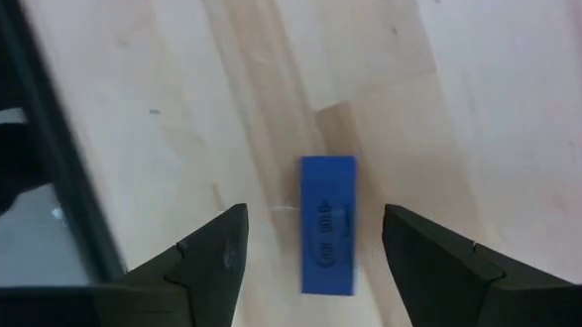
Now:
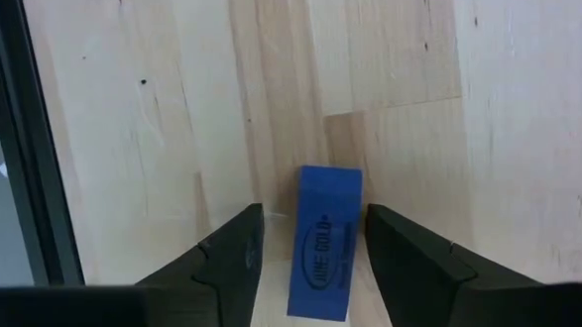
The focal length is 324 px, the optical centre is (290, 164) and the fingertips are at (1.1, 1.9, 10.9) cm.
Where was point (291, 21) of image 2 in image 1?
[269, 34]
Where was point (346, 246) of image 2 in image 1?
[347, 226]
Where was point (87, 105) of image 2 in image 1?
[114, 140]
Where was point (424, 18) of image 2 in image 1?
[388, 6]
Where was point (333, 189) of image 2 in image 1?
[331, 176]
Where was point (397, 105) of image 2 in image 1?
[377, 89]
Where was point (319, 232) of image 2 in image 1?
[321, 215]
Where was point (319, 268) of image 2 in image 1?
[325, 247]
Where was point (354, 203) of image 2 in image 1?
[350, 187]
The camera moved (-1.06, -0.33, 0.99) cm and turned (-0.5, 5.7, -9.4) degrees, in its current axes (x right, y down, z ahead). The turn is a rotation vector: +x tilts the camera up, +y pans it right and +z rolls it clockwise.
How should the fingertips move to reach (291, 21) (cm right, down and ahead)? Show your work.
Match in image 1: (269, 34)
Lens distortion: small
Without the rotation = (269, 34) rotated by (0.5, -5.7, 9.4) degrees = (258, 25)
Disparity in x = 258 - 291 = -33 px
Pixels from centre = 258 - 290 = -32 px
Depth = (focal length * move right - pixels from centre * move ahead) / disparity = (324 * (-1.06) - (-32) * 0.99) / (-33) = (-343.44 - (-31.68)) / (-33) = -311.76 / (-33) = 9.4 cm
Right of the camera = (x - centre x) * depth / focal length = (291 - 290) * 9.4 / 324 = 0.0 cm
Down from the camera = (y - centre y) * depth / focal length = (21 - 164) * 9.4 / 324 = -4.1 cm
From the fingertips = (right, down, depth) - fingertips = (0.0, -4.1, 9.4) - (1.1, 1.9, 10.9) = (-1.1, -6.0, -1.5) cm
If I closed now, would that point be between the fingertips? no
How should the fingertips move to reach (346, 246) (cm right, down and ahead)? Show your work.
Match in image 1: (347, 226)
Lens distortion: small
Without the rotation = (347, 226) rotated by (0.5, -5.7, 9.4) degrees = (304, 228)
Disparity in x = 304 - 346 = -42 px
Pixels from centre = 304 - 290 = 14 px
Depth = (focal length * move right - pixels from centre * move ahead) / disparity = (324 * (-1.06) - 14 * 0.99) / (-42) = (-343.44 - 13.86) / (-42) = -357.3 / (-42) = 8.5 cm
Right of the camera = (x - centre x) * depth / focal length = (346 - 290) * 8.5 / 324 = 1.5 cm
Down from the camera = (y - centre y) * depth / focal length = (246 - 164) * 8.5 / 324 = 2.2 cm
From the fingertips = (right, down, depth) - fingertips = (1.5, 2.2, 8.5) - (1.1, 1.9, 10.9) = (0.4, 0.3, -2.4) cm
If I closed now, would that point be between the fingertips? yes
